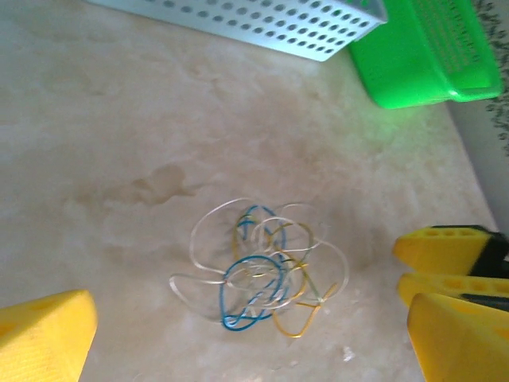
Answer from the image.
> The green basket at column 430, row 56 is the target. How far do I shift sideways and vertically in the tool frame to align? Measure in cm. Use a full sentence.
The alignment correction needed for the green basket at column 430, row 56 in the gripper's frame is 19.0 cm right and 5.9 cm up.
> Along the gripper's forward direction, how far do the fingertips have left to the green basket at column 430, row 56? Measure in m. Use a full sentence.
The green basket at column 430, row 56 lies ahead of the gripper tips, along the gripper axis, by 0.292 m.
